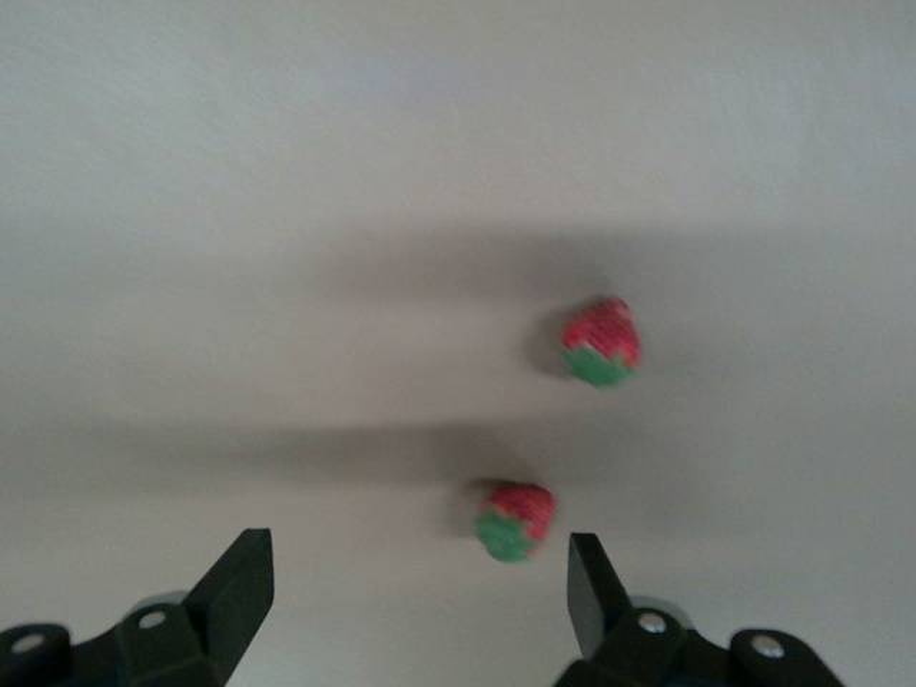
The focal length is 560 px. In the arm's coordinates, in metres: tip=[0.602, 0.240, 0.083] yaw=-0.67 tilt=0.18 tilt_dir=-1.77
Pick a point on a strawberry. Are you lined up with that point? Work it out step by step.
Strawberry: pixel (598, 337)
Spot straight below the gripper: (419, 428)
Gap right in the picture ≈ 0.071 m
Gap up in the picture ≈ 0.046 m
Picture right, in the arm's axes = (cos(yaw), sin(yaw)) = (cos(-0.67), sin(-0.67)) = (0.784, -0.621)
Picture up, in the arm's axes = (-sin(yaw), cos(yaw)) = (0.621, 0.784)
Move = gap right · picture right + gap up · picture up = 0.071 · (0.784, -0.621) + 0.046 · (0.621, 0.784) = (0.084, -0.008) m
New position = tip + move = (0.602, 0.240) + (0.084, -0.008) = (0.686, 0.232) m
Length of the move = √(0.084² + (-0.008)²) = 0.084 m
Lined up (within 0.02 m)? 0.084 ≥ 0.02, so no
